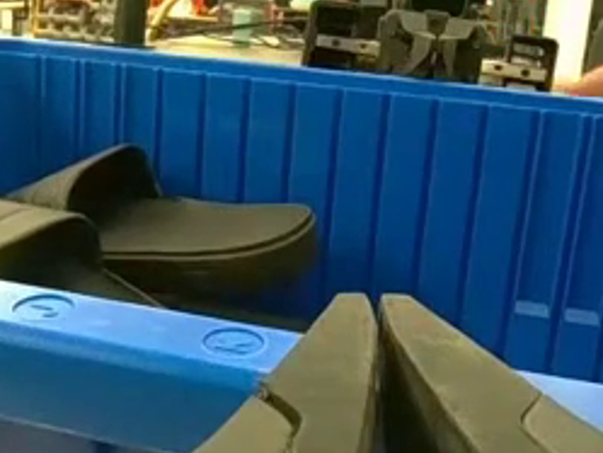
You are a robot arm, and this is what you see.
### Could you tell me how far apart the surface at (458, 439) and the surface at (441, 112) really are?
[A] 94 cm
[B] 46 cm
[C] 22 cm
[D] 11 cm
[B]

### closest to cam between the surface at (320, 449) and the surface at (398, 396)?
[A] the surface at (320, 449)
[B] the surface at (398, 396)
[A]

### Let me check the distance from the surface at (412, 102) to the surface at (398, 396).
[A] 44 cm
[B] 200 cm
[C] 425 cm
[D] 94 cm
[A]

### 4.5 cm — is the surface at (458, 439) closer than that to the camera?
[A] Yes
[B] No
[B]

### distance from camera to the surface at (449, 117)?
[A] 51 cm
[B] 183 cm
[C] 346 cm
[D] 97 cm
[A]

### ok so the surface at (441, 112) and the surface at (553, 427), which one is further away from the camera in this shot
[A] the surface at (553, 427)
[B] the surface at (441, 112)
[B]

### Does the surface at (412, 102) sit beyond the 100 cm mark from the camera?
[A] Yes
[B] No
[B]

